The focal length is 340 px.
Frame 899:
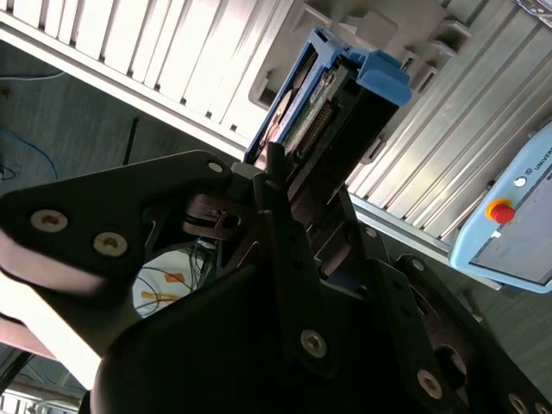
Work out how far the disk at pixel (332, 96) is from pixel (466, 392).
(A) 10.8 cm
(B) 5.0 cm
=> A
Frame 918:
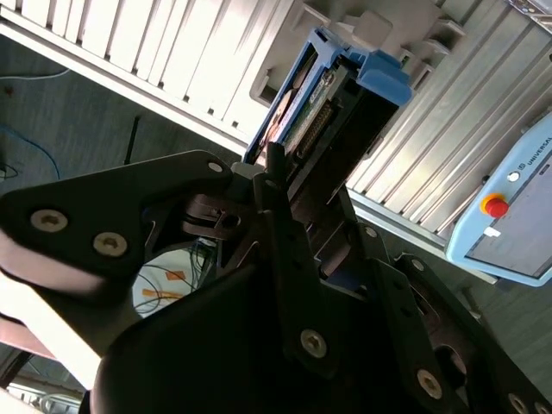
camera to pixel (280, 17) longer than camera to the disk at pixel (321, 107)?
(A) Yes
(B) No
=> A
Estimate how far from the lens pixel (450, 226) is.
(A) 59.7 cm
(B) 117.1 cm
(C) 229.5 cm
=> A
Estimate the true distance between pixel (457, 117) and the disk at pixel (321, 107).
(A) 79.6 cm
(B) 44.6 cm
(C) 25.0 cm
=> B
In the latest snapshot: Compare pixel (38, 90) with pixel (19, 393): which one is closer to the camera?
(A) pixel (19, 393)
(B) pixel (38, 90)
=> A
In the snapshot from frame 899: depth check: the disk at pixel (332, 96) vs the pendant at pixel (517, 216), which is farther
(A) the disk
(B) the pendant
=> B
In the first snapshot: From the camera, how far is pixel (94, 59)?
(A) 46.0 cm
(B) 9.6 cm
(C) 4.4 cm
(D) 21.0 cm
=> A
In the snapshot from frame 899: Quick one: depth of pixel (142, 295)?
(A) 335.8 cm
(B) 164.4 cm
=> B
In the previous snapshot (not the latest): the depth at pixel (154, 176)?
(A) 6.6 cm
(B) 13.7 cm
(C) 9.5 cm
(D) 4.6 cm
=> C
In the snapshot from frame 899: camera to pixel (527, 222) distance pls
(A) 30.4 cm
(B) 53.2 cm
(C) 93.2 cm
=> B
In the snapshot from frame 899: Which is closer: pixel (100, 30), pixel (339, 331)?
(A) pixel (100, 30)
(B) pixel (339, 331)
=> B
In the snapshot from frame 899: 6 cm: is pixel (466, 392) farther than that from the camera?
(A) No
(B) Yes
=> B
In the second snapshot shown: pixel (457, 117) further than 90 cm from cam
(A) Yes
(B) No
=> B
